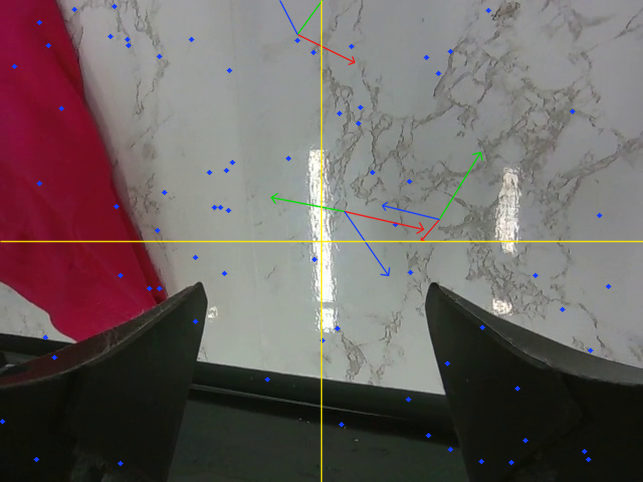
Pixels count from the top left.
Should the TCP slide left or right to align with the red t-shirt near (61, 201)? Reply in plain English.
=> To bring the tool in line with the red t-shirt near (61, 201), nudge it left.
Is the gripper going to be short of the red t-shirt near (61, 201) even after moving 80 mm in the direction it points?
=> yes
